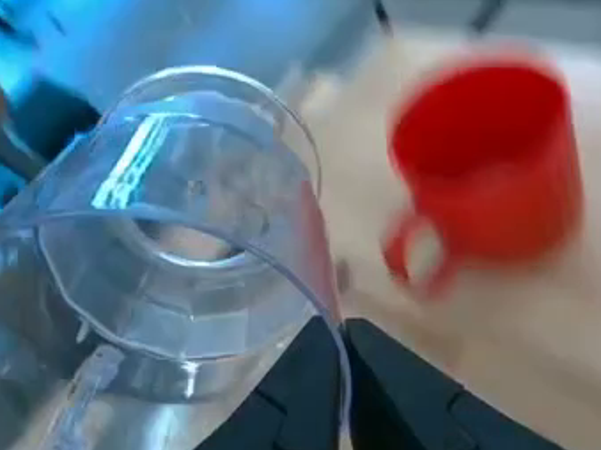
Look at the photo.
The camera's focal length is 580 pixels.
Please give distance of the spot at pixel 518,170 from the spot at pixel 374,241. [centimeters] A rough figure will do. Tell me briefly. Approximately 14 centimetres.
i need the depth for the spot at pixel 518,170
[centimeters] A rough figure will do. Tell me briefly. I'd estimate 26 centimetres.
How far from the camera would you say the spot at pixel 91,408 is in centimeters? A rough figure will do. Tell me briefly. Close to 13 centimetres.
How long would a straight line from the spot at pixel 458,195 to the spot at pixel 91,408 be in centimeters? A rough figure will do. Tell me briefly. My estimate is 19 centimetres.
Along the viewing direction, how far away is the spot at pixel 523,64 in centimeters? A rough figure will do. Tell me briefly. Close to 28 centimetres.
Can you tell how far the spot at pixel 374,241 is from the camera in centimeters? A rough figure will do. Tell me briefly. Somewhere near 38 centimetres.
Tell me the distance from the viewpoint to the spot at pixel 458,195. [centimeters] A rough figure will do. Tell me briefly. The camera is 27 centimetres from the spot at pixel 458,195.
